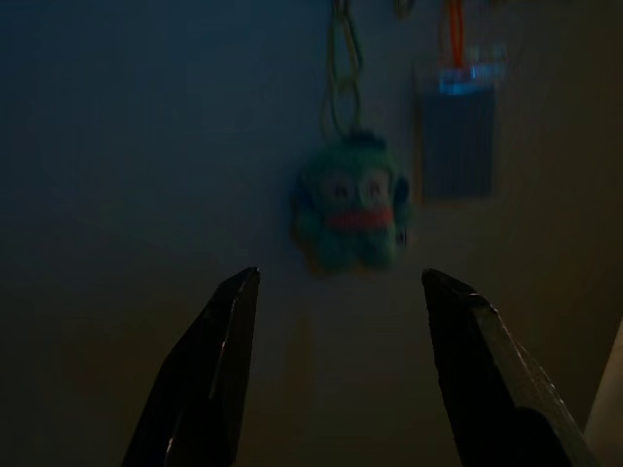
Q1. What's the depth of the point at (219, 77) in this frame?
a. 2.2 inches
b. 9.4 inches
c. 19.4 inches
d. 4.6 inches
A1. b

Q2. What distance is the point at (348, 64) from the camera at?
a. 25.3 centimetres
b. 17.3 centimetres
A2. a

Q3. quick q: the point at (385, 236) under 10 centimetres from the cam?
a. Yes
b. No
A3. b

